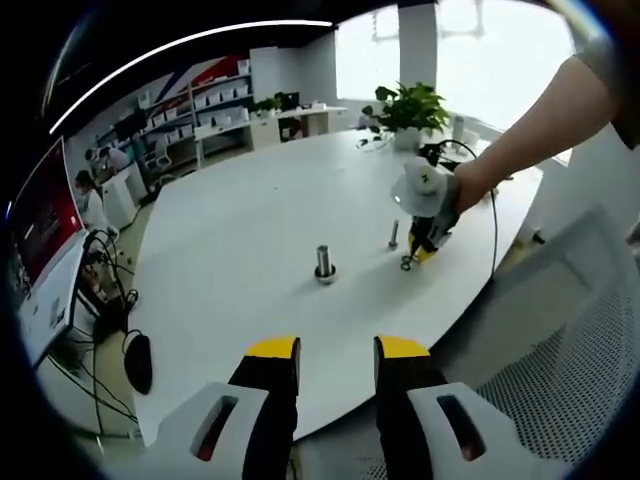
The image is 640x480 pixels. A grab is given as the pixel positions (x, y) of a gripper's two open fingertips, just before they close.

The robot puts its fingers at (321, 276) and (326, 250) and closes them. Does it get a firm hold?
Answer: Yes

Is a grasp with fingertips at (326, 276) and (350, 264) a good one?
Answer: No

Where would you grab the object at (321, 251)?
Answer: [[312, 265], [336, 263]]

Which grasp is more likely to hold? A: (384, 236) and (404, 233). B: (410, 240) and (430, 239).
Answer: A

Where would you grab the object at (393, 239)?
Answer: [[382, 236], [404, 233]]

